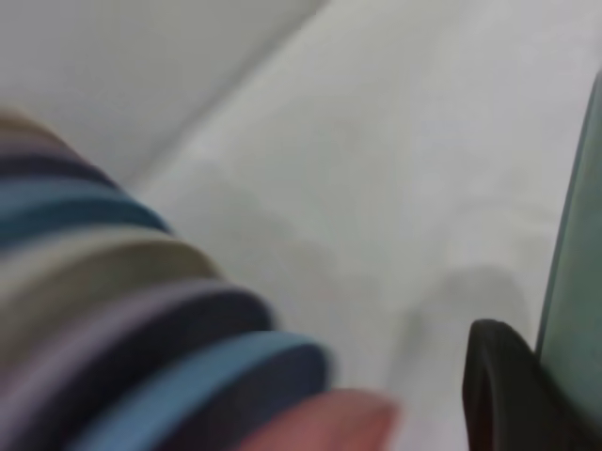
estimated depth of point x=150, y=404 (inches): 7.3
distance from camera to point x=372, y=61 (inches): 19.4
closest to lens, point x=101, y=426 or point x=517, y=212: point x=101, y=426
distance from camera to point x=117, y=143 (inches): 16.9
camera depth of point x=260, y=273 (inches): 16.2
